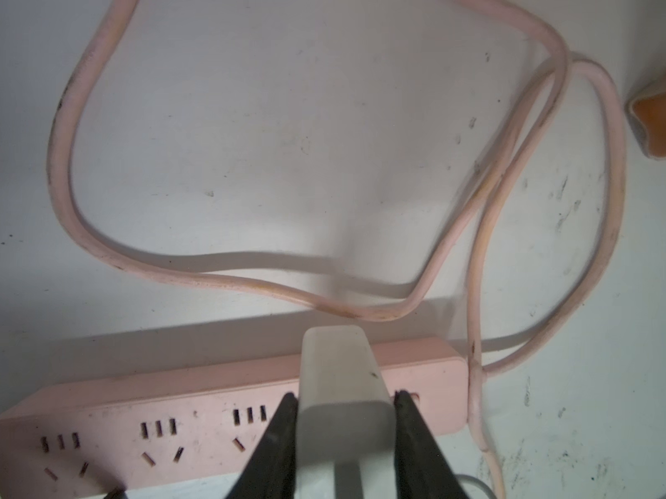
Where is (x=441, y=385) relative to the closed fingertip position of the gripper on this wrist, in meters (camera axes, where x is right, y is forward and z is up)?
(0.052, 0.047, -0.016)

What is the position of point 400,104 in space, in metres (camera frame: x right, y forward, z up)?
(0.035, 0.143, 0.070)

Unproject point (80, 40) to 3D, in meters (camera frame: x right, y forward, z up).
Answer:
(-0.108, 0.123, 0.084)

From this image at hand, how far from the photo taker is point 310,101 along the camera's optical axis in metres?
0.138

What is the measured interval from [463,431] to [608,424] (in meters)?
0.117

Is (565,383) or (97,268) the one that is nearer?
(97,268)

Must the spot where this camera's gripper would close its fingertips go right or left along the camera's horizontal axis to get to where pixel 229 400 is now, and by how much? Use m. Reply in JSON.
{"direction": "left", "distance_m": 0.052}

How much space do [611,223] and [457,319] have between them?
0.112 meters

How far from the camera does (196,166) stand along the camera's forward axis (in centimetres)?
13.8

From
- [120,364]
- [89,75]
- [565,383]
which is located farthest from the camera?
[565,383]

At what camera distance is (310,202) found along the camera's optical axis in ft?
0.480

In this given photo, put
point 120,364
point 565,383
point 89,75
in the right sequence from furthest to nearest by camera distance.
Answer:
point 565,383 > point 120,364 > point 89,75

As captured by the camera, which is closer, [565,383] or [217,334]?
[217,334]

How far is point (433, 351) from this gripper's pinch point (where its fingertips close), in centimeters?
7.4

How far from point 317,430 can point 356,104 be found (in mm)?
132

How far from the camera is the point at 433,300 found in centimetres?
16.2

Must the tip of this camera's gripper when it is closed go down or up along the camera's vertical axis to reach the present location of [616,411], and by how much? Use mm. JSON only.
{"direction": "down", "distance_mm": 61}

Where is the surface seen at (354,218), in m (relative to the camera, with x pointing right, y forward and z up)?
(0.012, 0.150, 0.016)

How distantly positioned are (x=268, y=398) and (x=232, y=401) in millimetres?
16

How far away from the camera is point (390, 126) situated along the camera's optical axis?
0.144m

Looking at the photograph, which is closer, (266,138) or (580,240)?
(266,138)

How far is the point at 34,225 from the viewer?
0.135 m

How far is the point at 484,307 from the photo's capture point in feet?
0.552

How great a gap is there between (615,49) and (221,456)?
0.285 meters

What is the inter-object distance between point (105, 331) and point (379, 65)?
186 millimetres

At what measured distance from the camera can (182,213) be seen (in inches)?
5.53

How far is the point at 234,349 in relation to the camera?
155mm
